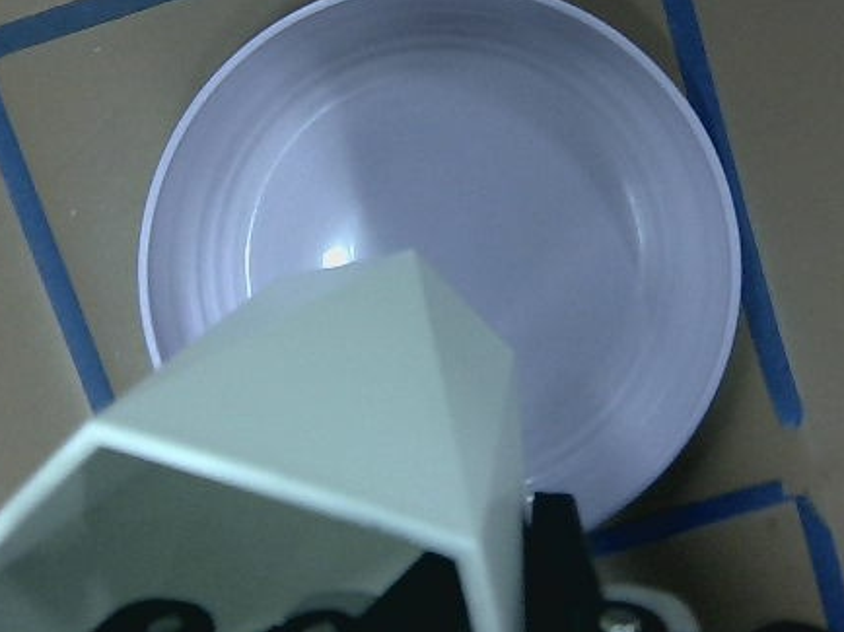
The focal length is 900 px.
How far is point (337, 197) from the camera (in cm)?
31.5
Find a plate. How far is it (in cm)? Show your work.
Location: (463, 119)
Edges: (184, 118), (733, 320)
Apparent size = sqrt((733 - 184)**2 + (320 - 118)**2) = 585 px
Physical size ~ 19.3 cm
Depth = focal length * physical size / apparent size = 900 * 19.3 / 585 = 29.7 cm
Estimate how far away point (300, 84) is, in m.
0.305
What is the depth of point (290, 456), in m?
0.154
